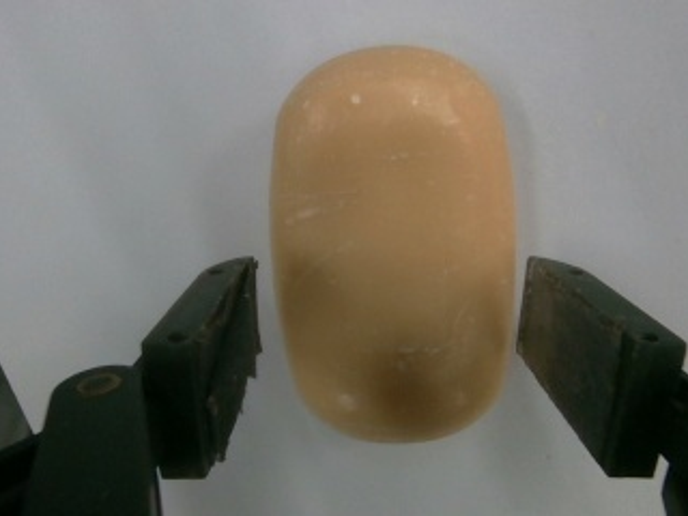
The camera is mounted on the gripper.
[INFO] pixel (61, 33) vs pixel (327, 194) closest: pixel (327, 194)
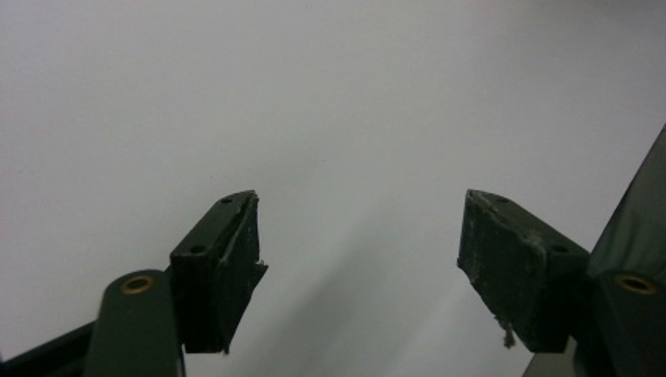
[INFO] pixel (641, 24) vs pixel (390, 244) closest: pixel (390, 244)
